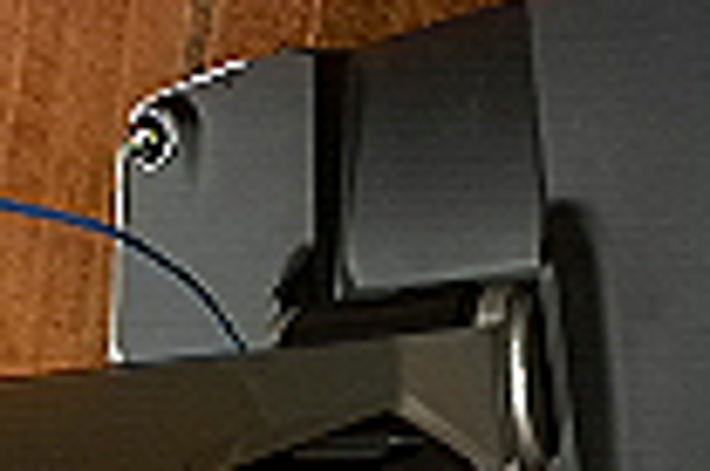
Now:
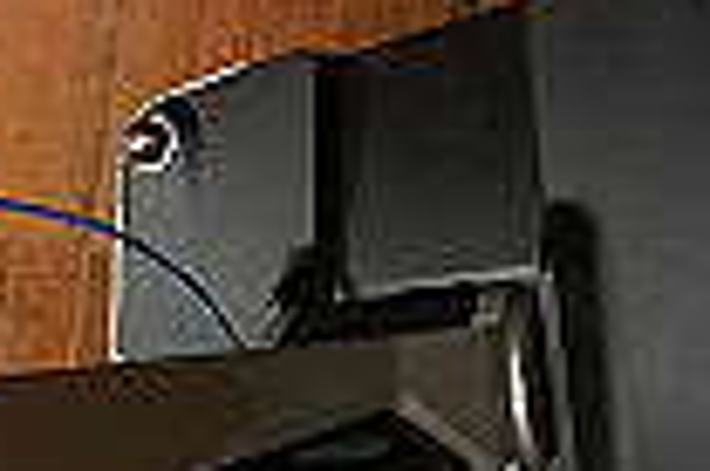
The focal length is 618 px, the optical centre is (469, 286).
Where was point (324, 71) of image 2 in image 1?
[324, 66]
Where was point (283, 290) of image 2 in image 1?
[283, 289]
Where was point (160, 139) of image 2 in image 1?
[160, 134]
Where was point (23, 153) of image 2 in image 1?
[22, 148]
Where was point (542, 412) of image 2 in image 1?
[543, 412]
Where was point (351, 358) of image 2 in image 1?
[351, 361]
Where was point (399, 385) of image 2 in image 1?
[400, 386]
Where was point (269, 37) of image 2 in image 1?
[269, 31]
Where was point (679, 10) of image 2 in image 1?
[681, 7]
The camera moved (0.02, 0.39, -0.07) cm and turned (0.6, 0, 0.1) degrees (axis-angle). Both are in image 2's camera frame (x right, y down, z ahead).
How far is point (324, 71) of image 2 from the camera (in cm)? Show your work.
Match in image 1: (324, 66)
Lens distortion: small
With the camera's turn undone = (324, 66) rotated by (-0.6, 0, -0.1) degrees = (324, 74)
Shift in y = 74 − 71 = 3 px, too small to triangulate
Depth ≈ 52.7 cm
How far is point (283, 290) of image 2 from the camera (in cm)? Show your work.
Match in image 1: (283, 289)
Lens distortion: small
With the camera's turn undone = (283, 289) rotated by (-0.6, 0, -0.1) degrees = (283, 296)
Shift in y = 296 − 290 = 6 px, too small to triangulate
Depth ≈ 48.1 cm
